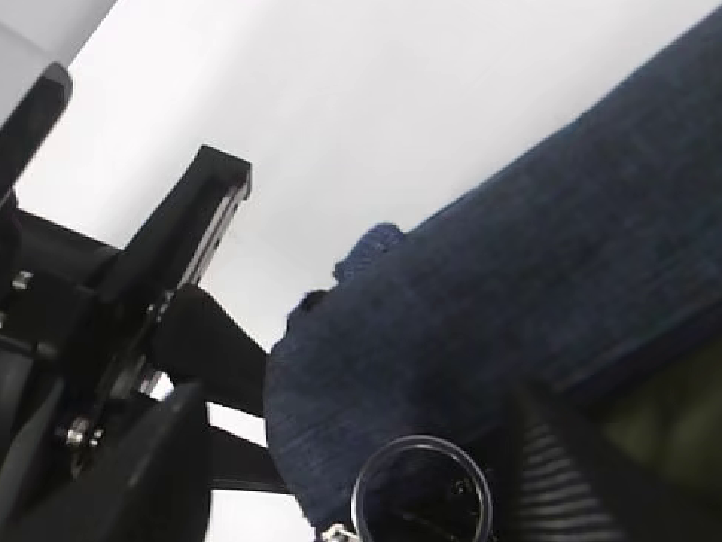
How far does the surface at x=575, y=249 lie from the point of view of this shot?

145 millimeters.

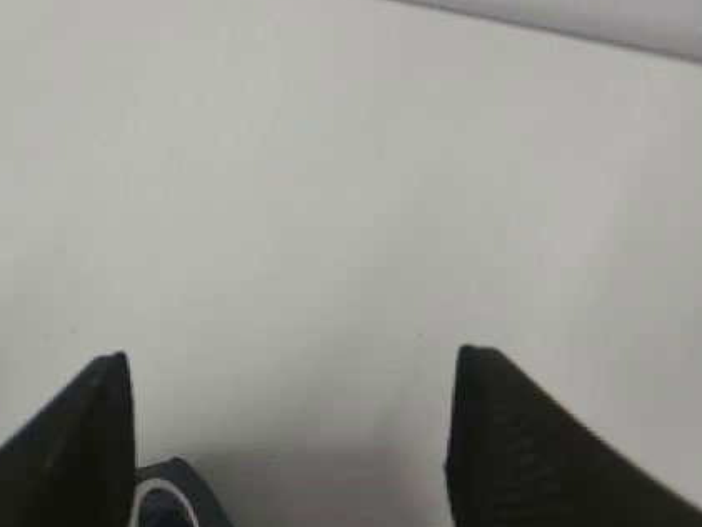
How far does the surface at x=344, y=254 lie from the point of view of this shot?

345 millimeters.

